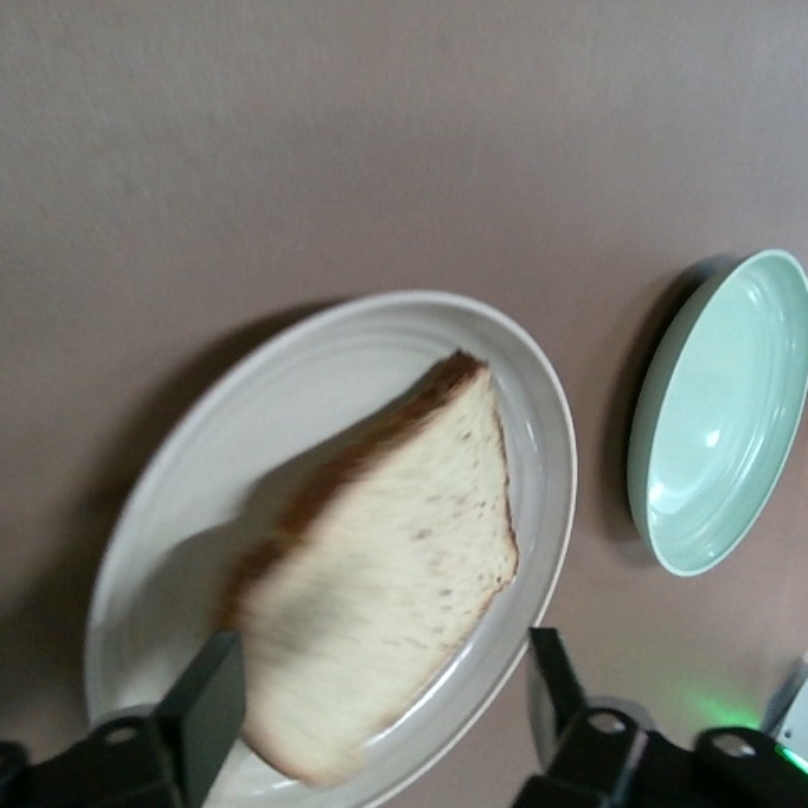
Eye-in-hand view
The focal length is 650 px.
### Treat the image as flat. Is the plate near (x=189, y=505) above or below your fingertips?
above

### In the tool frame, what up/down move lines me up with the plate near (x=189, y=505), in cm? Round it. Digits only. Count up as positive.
3

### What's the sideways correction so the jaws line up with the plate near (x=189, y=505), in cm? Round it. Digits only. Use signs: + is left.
6

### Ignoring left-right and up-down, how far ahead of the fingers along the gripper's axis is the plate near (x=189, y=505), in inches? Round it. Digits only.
1

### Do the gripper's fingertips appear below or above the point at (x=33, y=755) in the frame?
above

